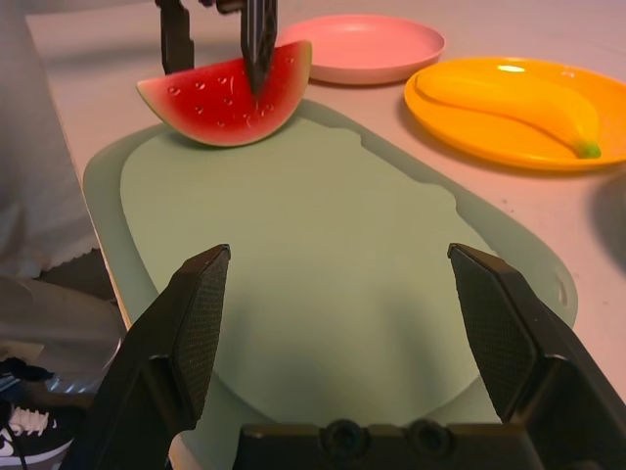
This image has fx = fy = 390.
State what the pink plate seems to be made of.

plastic

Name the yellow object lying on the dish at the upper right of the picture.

a banana

Taking pixel x=142, y=119 as the reference, how far behind it is the pale pink plate at x=367, y=47 in depth, in centimetres? Just the number.

9.7

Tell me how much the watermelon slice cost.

can't tell from the photo

So how far away from us is pixel x=507, y=281 in this picture, in centimetres? Just the number.

9.7

Estimate depth: the glossy red watermelon wedge at x=227, y=95. I need it in centimetres. Just the number.

25.6

